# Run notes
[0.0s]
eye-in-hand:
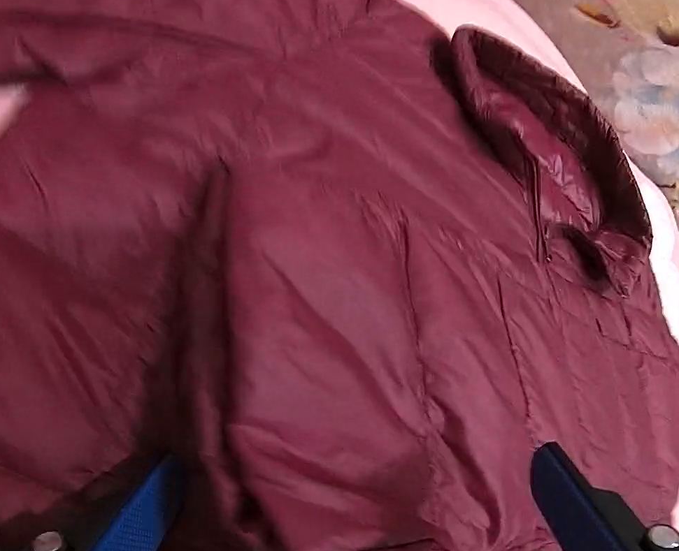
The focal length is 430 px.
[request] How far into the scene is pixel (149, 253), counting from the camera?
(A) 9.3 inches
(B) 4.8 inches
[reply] (B)
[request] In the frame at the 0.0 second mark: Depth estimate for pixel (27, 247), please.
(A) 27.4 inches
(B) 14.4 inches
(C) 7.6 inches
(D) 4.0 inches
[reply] (D)
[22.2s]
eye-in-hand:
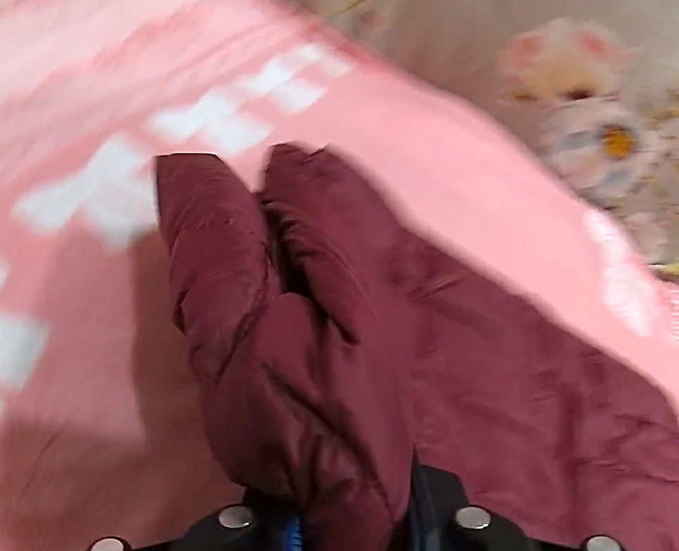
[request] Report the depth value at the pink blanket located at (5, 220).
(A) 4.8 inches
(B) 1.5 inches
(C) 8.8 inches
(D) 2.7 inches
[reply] (C)
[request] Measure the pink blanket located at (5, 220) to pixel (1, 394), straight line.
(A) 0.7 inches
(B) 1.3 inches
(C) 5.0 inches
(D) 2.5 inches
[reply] (C)
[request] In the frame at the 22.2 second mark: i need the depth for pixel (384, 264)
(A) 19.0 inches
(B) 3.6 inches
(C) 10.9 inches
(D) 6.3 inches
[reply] (C)
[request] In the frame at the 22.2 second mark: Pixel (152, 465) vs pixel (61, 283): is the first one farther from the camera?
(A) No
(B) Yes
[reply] (A)
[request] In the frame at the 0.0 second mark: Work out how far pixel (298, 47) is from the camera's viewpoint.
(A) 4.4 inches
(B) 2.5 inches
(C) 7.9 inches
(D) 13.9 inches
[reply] (C)
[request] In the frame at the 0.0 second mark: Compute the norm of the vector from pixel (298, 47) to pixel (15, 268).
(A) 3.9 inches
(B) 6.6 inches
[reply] (B)
